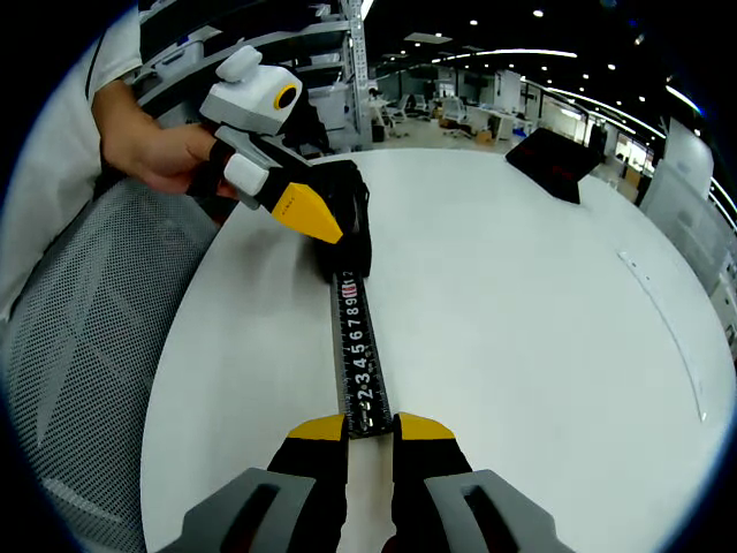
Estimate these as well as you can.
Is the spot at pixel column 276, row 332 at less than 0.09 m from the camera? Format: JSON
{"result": false}
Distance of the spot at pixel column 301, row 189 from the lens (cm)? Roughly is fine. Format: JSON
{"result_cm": 16}
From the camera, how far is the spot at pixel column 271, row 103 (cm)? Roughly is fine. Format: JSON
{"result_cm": 15}
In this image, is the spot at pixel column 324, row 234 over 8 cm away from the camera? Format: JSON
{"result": true}
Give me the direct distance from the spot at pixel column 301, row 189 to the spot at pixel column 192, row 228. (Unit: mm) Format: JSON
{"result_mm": 234}
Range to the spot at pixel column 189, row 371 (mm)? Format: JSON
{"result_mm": 151}
